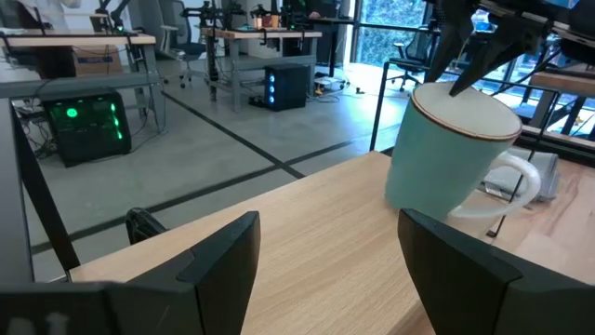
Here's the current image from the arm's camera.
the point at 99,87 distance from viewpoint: 2.39 meters.
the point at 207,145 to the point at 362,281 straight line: 2.47 meters.
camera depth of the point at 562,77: 1.69 meters.
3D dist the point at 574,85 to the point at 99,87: 3.23 meters.
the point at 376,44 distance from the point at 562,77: 3.18 meters.
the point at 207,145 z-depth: 2.55 meters.
